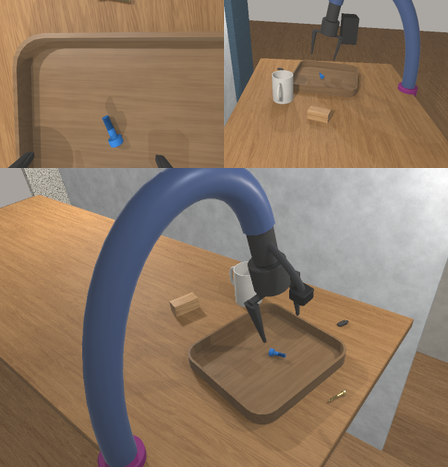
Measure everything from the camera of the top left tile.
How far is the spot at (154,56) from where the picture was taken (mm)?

approximately 228 millimetres

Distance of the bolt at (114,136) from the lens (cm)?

approximately 23.3 centimetres

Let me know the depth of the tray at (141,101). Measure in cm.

approximately 23.6 centimetres

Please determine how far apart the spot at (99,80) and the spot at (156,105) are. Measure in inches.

approximately 3.3 inches

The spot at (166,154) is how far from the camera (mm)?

approximately 239 millimetres

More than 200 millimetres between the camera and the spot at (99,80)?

yes

